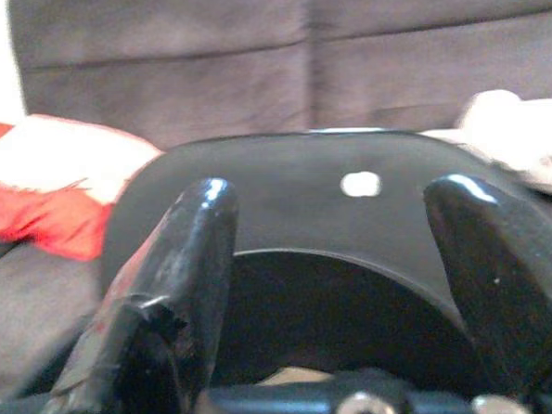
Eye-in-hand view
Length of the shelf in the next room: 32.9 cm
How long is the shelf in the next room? 32.9 cm
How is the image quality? Blurry, with overexposed bright areas
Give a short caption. Gripper facing a curved black object by a grey couch
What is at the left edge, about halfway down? It is a soft red and white item that looks like a cushion.
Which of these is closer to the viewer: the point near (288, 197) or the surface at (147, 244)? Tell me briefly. The surface at (147, 244) is in front.
